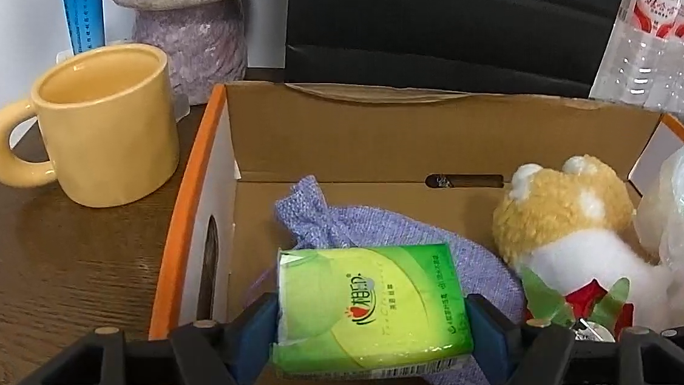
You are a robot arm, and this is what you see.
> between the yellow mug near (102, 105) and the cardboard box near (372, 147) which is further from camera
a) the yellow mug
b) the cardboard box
b
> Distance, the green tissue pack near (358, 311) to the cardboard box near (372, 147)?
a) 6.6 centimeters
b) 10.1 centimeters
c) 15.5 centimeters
c
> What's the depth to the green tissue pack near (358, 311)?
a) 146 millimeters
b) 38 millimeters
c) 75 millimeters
a
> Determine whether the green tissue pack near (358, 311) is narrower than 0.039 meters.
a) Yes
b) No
b
